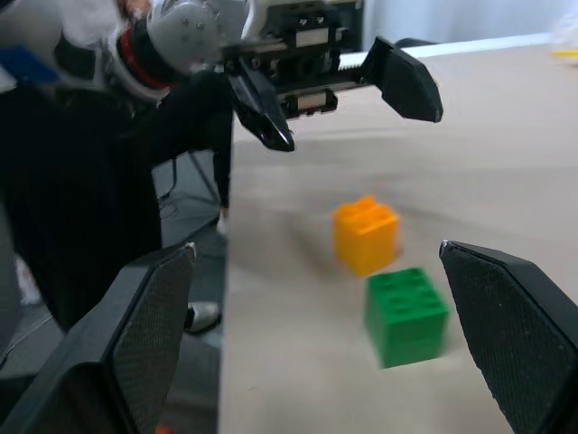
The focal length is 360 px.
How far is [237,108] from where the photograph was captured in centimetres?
19.2

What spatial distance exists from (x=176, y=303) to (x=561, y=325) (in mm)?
77

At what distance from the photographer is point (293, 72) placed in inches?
8.36

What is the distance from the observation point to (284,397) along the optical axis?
6.54 inches

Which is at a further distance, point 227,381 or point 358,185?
point 358,185

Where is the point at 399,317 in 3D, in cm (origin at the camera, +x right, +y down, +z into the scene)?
(5.1, 4.4, 15.7)

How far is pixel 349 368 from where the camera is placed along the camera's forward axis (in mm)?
175

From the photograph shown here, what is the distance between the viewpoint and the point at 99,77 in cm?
30.3

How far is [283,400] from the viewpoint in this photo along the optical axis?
16.5cm

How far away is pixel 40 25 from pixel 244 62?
195 mm

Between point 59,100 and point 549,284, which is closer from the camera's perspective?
point 549,284

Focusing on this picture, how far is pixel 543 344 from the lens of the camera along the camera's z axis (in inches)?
2.46

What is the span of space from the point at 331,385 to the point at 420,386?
40mm

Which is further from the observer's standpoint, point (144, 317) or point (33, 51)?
point (33, 51)

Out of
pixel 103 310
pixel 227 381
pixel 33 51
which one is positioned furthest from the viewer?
pixel 33 51

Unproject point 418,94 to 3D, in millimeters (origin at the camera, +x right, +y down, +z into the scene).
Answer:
(71, -64, 188)

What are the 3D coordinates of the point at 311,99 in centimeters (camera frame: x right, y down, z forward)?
(1.8, -7.3, 22.4)

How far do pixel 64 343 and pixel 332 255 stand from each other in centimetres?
19.6

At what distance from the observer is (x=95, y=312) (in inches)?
2.55

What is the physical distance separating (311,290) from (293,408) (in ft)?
0.237

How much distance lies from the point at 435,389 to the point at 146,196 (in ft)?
2.474

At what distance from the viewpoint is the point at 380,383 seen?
0.167 m

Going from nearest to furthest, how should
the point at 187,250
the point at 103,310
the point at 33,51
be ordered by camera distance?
1. the point at 103,310
2. the point at 187,250
3. the point at 33,51
